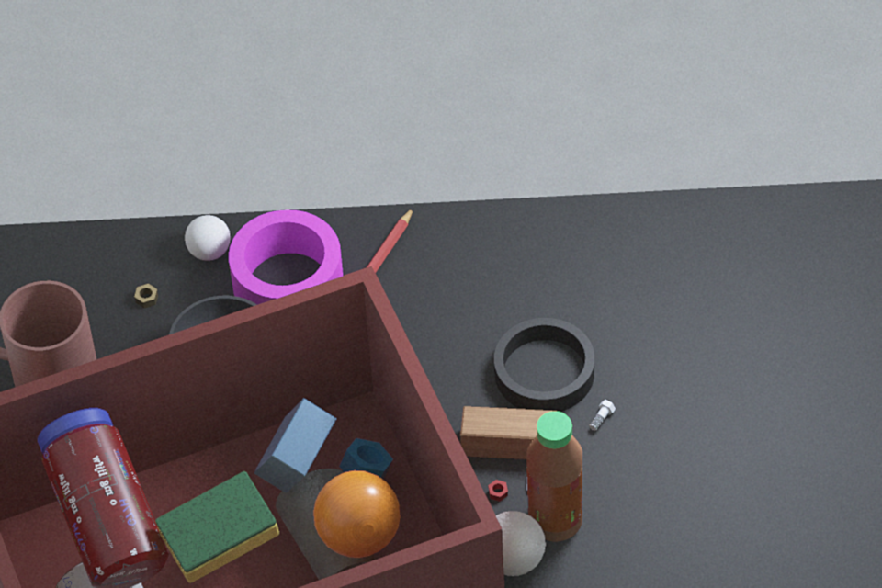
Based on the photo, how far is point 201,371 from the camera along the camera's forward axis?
9.197 feet

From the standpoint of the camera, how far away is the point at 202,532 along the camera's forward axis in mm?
2672

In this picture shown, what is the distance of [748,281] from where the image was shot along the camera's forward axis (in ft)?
9.817

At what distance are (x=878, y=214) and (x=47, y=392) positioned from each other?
2.725 ft

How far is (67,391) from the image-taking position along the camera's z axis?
9.024 ft

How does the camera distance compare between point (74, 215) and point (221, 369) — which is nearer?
point (221, 369)

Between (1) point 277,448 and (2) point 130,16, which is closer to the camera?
(1) point 277,448

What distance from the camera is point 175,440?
2867mm

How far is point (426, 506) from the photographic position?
9.348 ft

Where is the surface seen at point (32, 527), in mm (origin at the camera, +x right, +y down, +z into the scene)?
(-367, 210, 2851)

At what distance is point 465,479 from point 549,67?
1574 mm

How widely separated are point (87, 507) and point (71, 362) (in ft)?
0.751

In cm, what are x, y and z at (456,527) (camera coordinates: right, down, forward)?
(1.3, 20.3, 275.8)

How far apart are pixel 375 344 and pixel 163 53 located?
4.748ft

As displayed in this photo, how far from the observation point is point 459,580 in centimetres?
267.1

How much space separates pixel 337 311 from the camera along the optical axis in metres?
2.814

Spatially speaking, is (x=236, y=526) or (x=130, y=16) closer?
(x=236, y=526)

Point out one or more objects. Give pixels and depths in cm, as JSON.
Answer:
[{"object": "ball", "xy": [520, 542], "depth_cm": 276.5}, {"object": "jar", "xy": [102, 500], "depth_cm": 268.5}]
